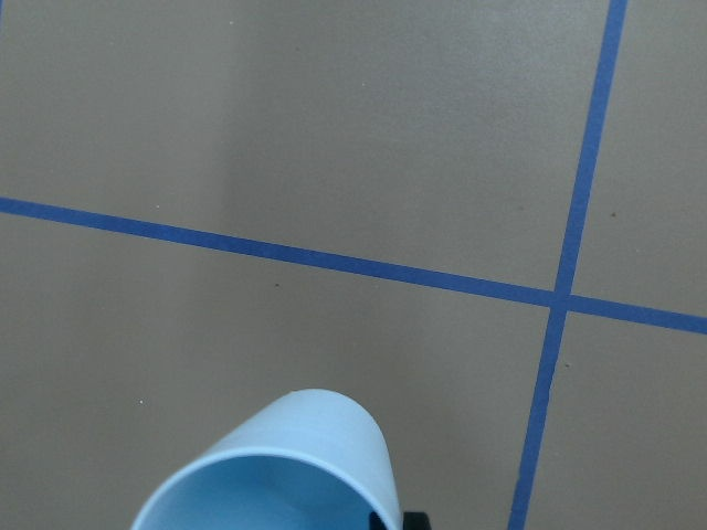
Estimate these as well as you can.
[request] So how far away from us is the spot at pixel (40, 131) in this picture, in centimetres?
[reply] 34.1 cm
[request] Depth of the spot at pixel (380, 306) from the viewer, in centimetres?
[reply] 32.4 cm
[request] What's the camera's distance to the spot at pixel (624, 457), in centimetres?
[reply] 31.4 cm
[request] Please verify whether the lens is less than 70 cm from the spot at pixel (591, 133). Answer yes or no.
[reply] yes
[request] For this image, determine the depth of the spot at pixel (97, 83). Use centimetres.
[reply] 33.6 cm
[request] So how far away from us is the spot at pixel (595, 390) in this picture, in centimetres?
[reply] 31.4 cm
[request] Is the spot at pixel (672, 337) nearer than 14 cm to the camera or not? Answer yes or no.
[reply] no
